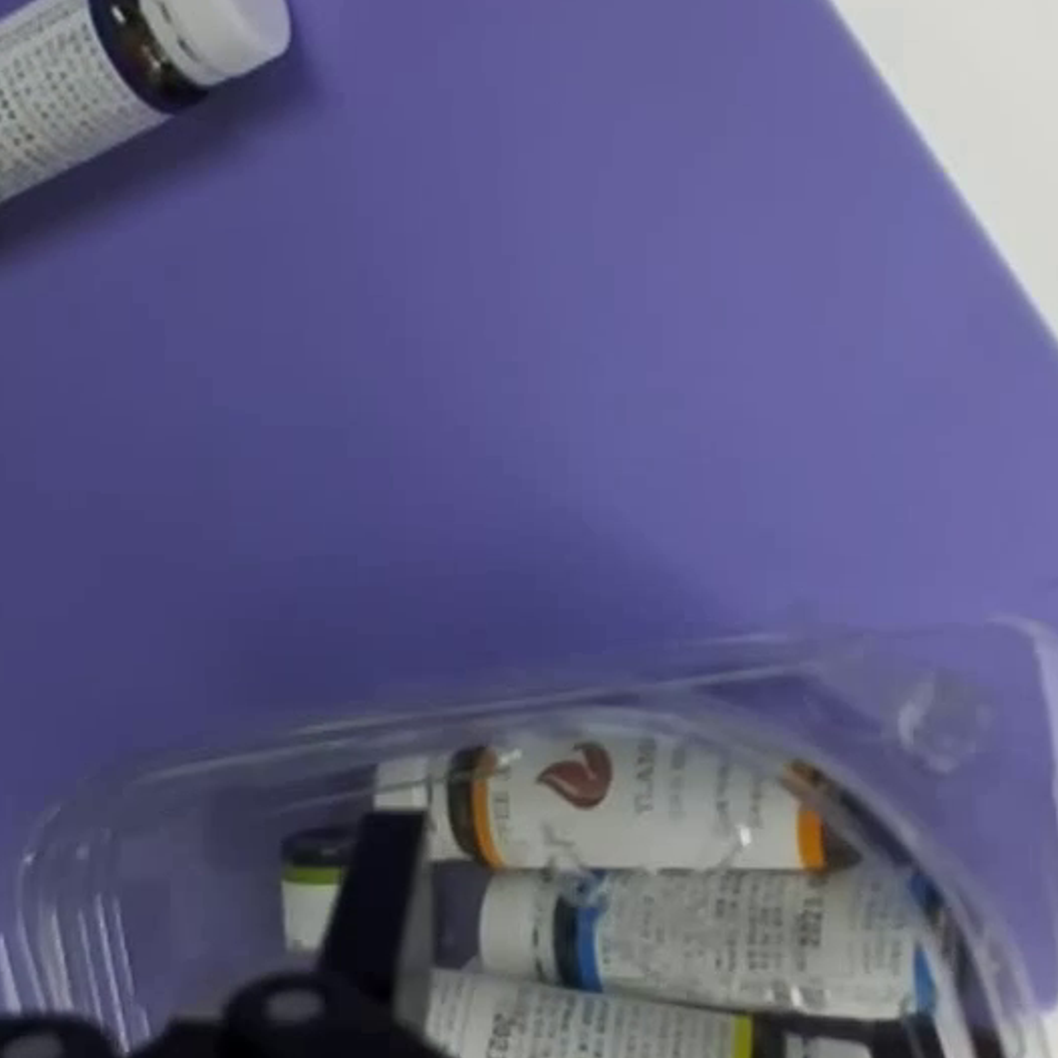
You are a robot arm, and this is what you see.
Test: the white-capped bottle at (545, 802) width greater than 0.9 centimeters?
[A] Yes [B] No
A
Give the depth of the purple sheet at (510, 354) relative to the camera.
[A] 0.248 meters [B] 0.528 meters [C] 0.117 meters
A
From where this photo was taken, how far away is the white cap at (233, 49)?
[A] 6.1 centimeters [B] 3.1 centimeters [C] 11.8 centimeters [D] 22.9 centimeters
D
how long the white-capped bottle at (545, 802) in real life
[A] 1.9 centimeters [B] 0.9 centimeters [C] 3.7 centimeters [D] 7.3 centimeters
D
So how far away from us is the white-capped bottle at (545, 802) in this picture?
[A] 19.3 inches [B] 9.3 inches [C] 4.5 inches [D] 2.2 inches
B
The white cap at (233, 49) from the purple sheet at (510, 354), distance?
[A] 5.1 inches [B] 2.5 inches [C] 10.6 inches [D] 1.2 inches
B
